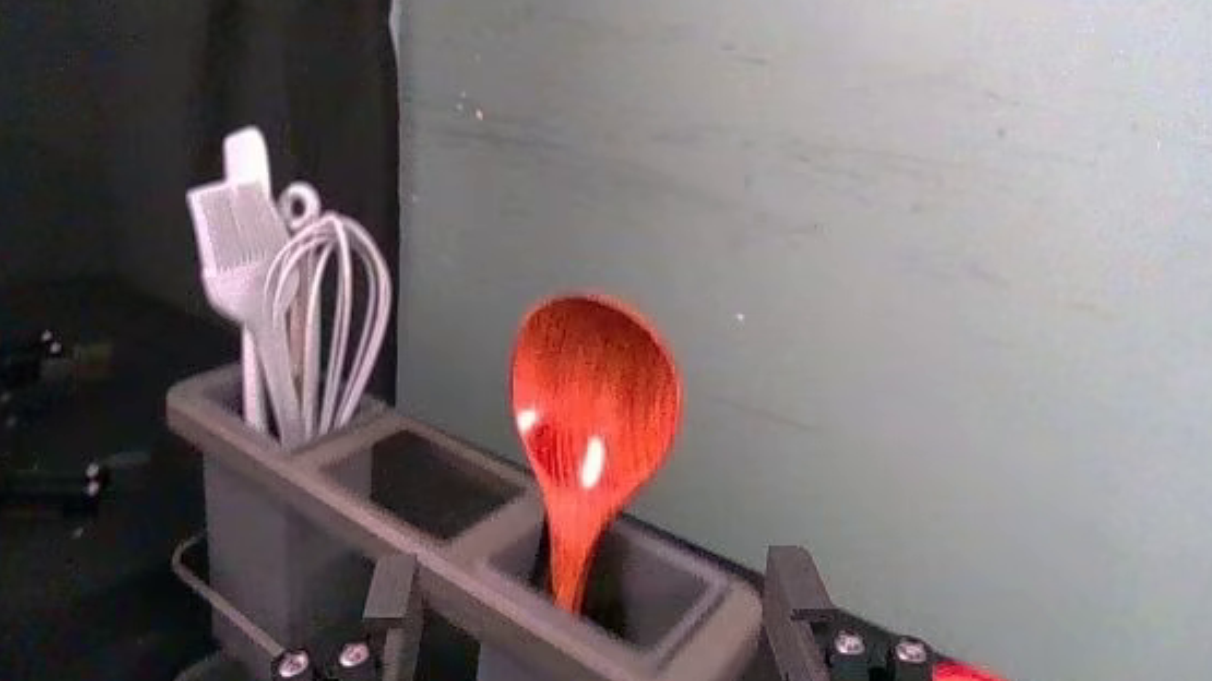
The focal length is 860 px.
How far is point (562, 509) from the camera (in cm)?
27.8
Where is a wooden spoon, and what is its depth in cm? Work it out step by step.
Location: (595, 380)
Edge pixels: (531, 462), (676, 430)
Span in the image = √((676 - 531)² + (462 - 430)²) = 148 px
True span ≈ 4.9 cm
Distance = focal length · true span / span in the image = 860 · 4.9 / 148 = 28.5 cm
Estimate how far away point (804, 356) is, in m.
0.789
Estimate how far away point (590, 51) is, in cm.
84.1
